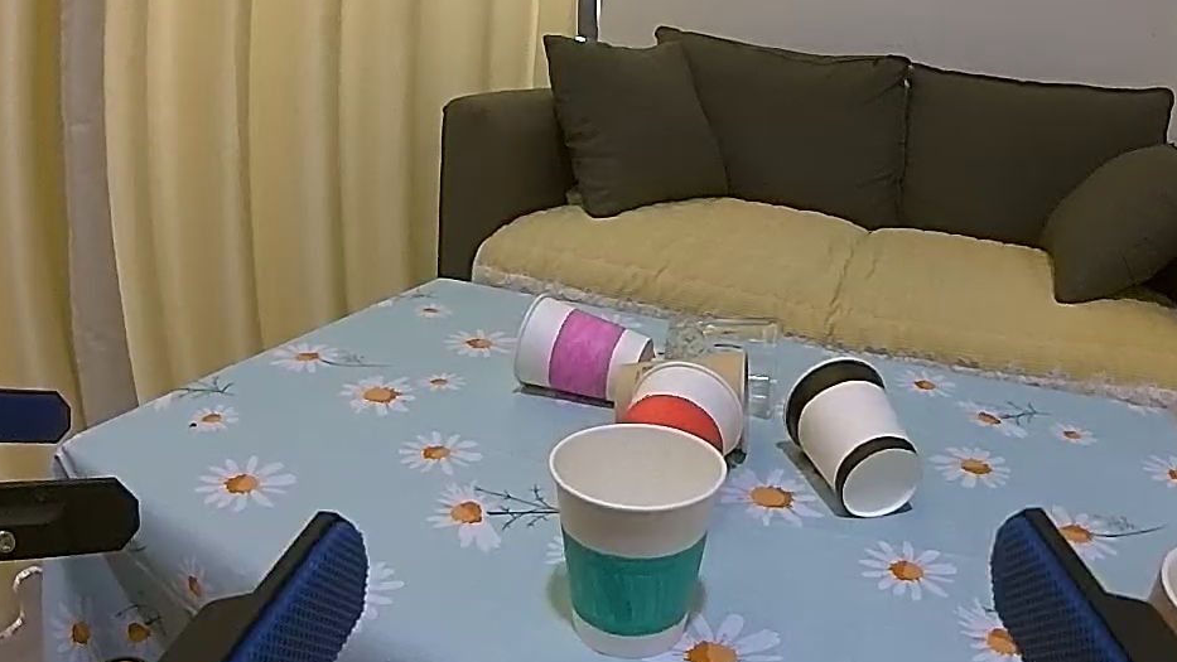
Operator: From the camera's view, which side of the black-banded white cup @ (854, 436) should you push, right or left, to slide it toward the pink-sleeved cup @ (579, 351)?
Robot: Right.
Operator: Rotate the picture so its left edge becomes the top. Is the green-sleeved paper cup @ (636, 537) now above or below the black-banded white cup @ (854, 436)?
Robot: Above.
Operator: Assuming the green-sleeved paper cup @ (636, 537) and the red-sleeved cup @ (684, 405) were identical in real size, which would cover fewer pixels, the red-sleeved cup @ (684, 405) or the green-sleeved paper cup @ (636, 537)?
Robot: The red-sleeved cup.
Operator: If a function returns true when its first argument is nearer the camera, does `check(the red-sleeved cup @ (684, 405), the green-sleeved paper cup @ (636, 537))` return true?
Robot: No.
